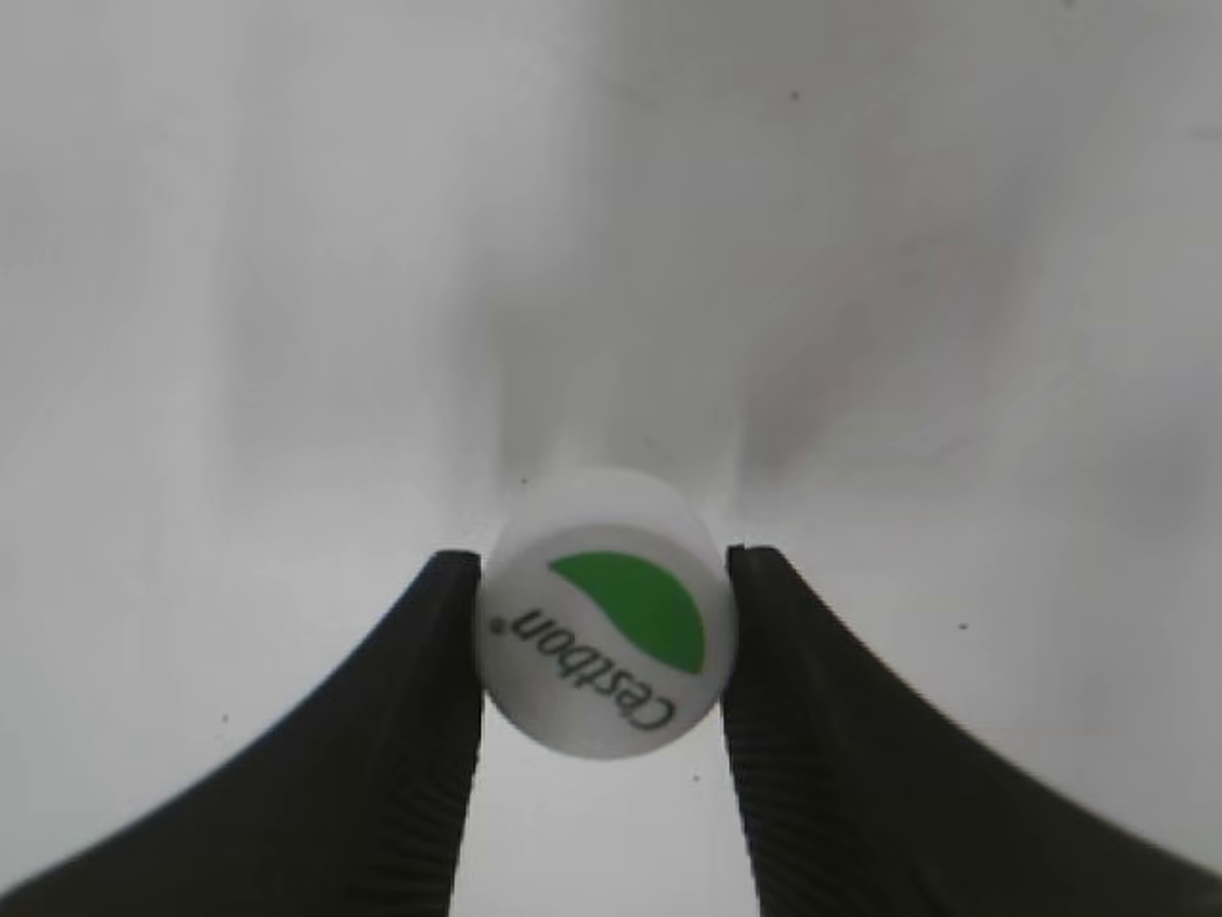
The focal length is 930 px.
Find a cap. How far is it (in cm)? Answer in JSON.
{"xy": [608, 640], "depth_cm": 10.5}
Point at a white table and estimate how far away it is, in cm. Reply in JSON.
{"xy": [289, 287], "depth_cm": 13.5}
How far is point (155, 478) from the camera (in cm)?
14.5
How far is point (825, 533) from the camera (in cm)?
14.0
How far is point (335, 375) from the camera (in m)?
0.138
